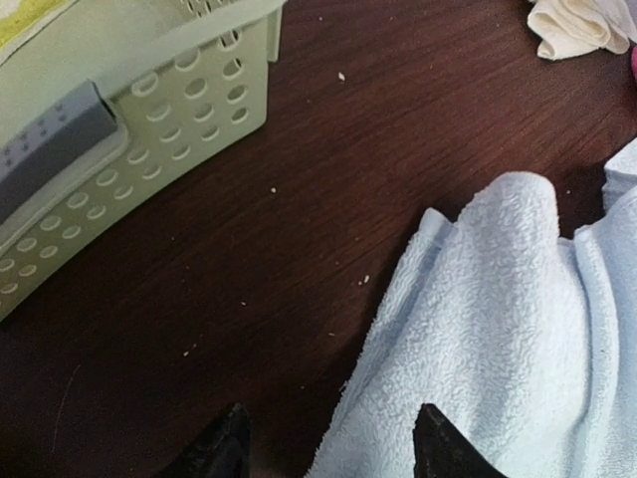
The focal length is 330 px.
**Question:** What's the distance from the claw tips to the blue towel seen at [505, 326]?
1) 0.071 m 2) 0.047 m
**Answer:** 1

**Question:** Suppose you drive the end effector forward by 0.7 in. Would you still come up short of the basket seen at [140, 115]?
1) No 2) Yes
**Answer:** 2

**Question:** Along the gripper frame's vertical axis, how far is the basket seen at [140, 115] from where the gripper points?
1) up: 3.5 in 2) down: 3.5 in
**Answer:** 1

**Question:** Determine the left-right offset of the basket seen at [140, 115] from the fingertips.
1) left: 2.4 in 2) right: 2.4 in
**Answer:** 1

